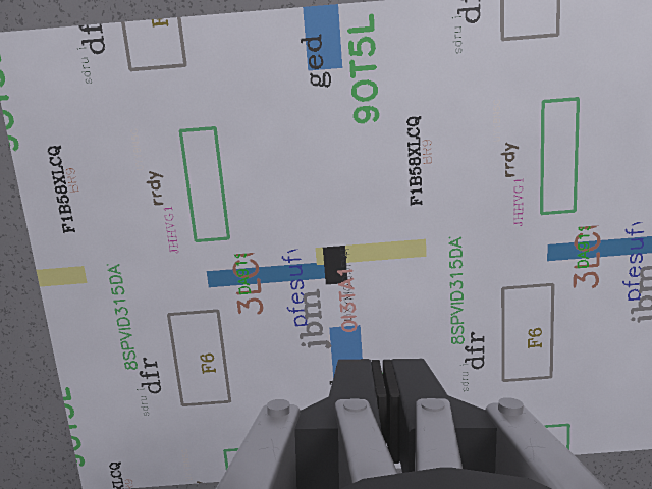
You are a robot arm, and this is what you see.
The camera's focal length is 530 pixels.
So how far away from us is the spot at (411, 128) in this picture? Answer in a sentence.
The depth of the spot at (411, 128) is 21.9 centimetres.
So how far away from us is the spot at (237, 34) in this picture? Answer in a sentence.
The depth of the spot at (237, 34) is 21.0 centimetres.
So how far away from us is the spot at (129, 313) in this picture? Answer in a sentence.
The depth of the spot at (129, 313) is 23.6 centimetres.
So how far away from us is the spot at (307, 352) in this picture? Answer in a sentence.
The depth of the spot at (307, 352) is 24.1 centimetres.
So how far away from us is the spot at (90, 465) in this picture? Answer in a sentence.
The depth of the spot at (90, 465) is 25.3 centimetres.
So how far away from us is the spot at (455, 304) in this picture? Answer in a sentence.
The depth of the spot at (455, 304) is 23.6 centimetres.
